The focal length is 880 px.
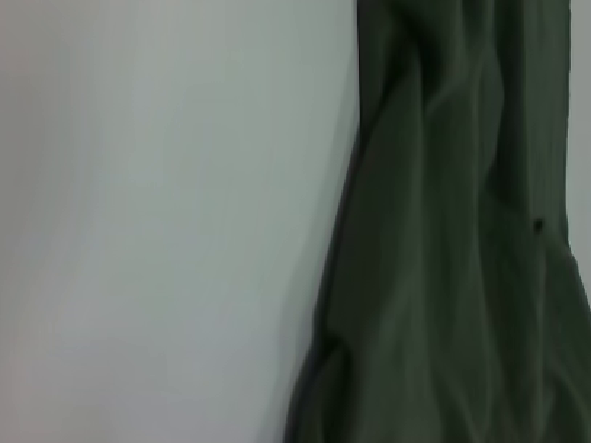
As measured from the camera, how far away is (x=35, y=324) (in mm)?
146

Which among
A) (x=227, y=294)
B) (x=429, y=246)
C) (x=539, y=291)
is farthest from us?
(x=539, y=291)

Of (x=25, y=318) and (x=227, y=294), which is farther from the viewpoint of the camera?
(x=227, y=294)

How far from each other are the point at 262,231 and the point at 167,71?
0.053 m

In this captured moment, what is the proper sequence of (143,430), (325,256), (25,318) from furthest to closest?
1. (325,256)
2. (143,430)
3. (25,318)

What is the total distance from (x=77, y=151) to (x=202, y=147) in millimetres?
45

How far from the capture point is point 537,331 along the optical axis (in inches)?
16.07

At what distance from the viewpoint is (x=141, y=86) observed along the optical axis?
0.587 ft

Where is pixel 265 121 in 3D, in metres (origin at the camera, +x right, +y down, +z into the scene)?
(-0.008, -0.026, 0.229)

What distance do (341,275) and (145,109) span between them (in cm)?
10.0

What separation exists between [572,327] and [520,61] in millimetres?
159

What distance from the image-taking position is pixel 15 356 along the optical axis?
0.141 metres

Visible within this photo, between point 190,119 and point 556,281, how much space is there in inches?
14.64

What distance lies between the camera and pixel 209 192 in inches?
7.91

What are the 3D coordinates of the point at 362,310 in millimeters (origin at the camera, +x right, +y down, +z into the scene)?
(19, 25, 253)

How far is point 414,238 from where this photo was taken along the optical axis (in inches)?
11.13

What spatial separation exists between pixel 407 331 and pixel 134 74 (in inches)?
5.20

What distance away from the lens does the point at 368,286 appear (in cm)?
25.8

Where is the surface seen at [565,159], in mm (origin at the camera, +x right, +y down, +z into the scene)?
(209, -49, 695)

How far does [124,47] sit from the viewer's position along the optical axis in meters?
0.174

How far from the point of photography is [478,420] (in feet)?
1.149

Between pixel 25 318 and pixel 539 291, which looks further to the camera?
pixel 539 291
